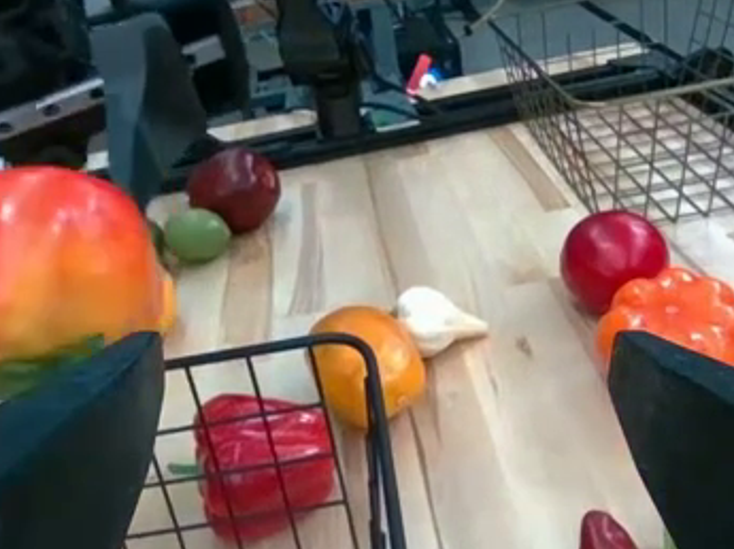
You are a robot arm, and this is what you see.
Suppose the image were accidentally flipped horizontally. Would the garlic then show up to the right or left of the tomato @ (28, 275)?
Left.

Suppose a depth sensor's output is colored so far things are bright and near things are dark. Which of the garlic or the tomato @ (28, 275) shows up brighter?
The garlic.

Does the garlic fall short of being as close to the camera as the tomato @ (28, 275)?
Yes.

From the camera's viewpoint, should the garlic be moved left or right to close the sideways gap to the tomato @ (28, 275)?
Left.

